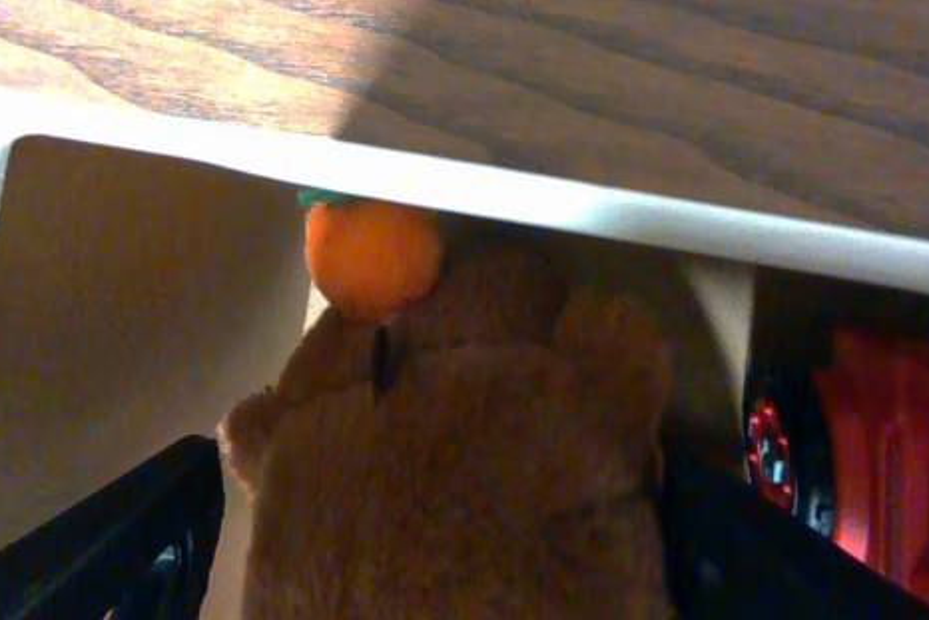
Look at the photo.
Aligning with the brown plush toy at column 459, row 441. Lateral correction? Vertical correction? Right: 0.4 centimetres, up: 1.7 centimetres
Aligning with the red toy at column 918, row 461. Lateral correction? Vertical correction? Right: 6.9 centimetres, up: 0.7 centimetres
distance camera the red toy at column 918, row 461 9.1 centimetres
